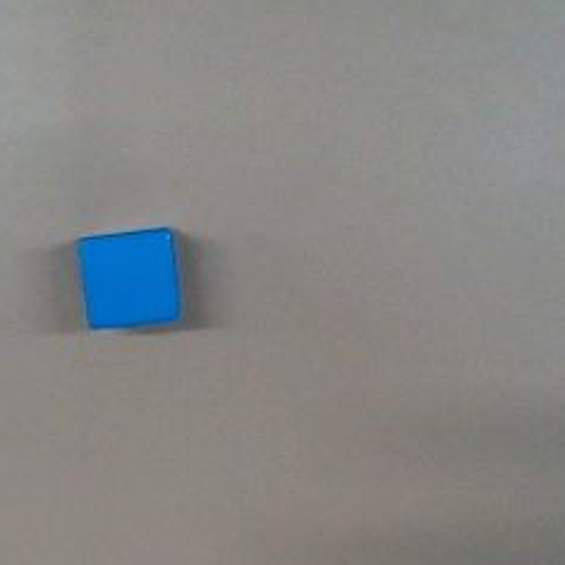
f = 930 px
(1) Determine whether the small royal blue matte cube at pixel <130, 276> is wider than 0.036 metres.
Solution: yes
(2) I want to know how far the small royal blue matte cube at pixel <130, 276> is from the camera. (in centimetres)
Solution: 49.4 centimetres
